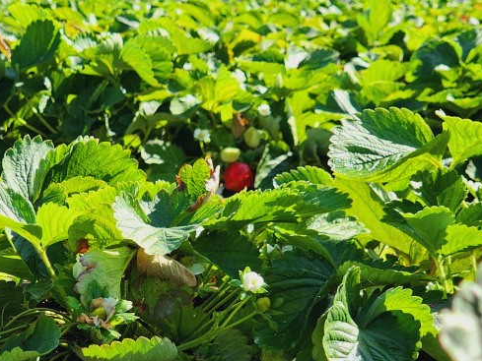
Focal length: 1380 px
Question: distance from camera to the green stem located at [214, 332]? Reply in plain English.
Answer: About 82.4 centimetres.

